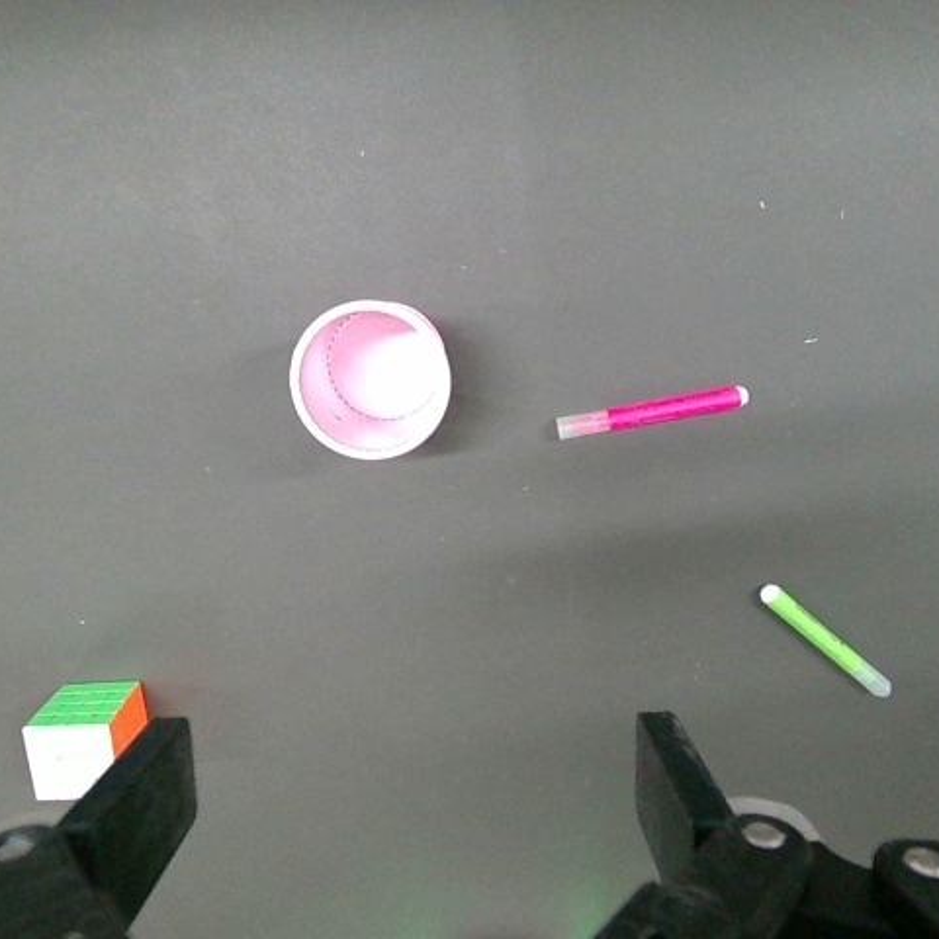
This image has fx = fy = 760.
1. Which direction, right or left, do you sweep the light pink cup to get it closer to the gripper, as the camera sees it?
right
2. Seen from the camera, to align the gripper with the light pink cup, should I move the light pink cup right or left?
right
